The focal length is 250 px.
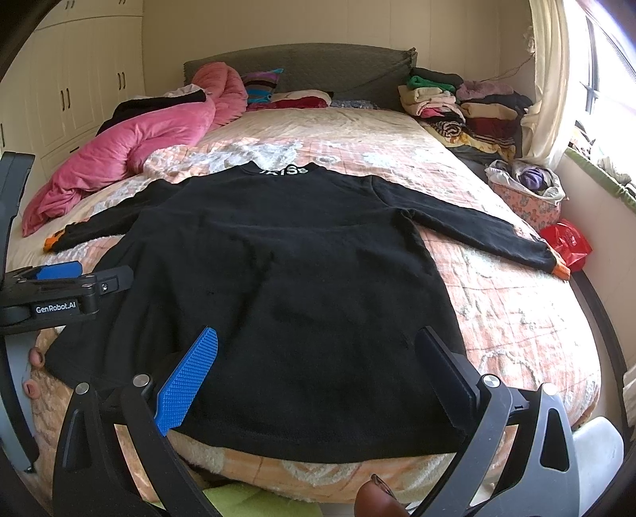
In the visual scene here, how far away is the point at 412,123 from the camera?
114.0 cm

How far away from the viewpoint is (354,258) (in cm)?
26.0

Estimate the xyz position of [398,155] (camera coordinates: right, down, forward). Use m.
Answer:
(0.234, -0.301, 0.624)

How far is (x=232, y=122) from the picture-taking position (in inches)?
45.80

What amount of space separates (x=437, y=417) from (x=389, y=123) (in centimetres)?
132.5

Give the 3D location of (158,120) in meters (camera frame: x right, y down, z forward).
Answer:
(-0.550, -0.493, 0.618)

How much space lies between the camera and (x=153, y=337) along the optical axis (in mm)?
184

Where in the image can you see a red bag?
[566,241]

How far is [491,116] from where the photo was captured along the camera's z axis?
3.797ft

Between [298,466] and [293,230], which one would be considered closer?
[298,466]

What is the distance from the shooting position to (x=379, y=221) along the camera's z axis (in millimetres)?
310

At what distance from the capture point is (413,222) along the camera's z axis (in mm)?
316

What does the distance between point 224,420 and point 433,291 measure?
21.5cm

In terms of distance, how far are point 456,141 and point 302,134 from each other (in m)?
1.149

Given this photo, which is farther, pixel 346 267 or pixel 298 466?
pixel 346 267

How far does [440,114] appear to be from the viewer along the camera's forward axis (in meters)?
1.275

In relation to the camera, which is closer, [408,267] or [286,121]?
[408,267]

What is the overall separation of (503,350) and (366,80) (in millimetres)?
2133
